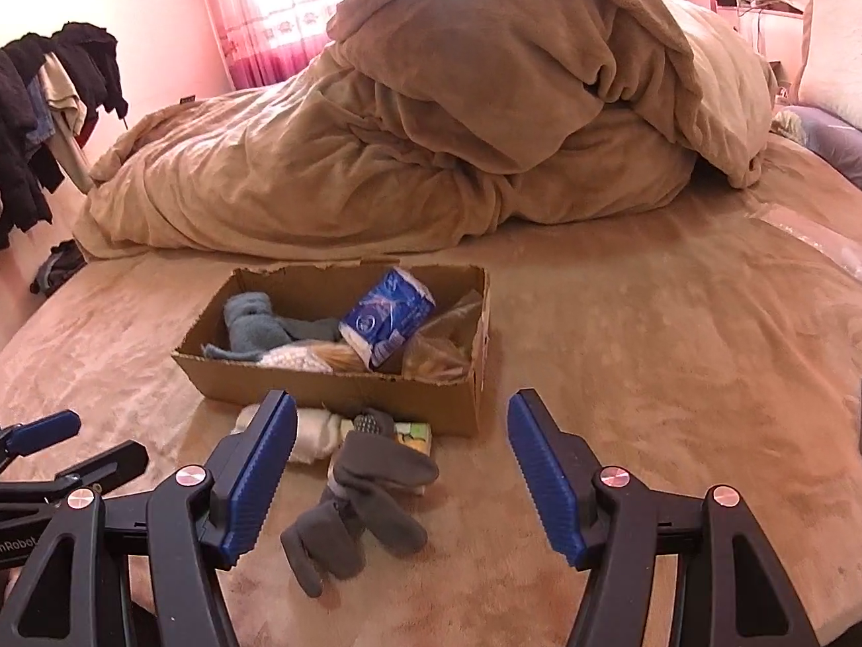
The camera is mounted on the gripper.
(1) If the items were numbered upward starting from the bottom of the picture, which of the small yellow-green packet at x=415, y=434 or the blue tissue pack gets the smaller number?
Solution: the small yellow-green packet
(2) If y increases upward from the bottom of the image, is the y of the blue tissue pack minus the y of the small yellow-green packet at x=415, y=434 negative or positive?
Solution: positive
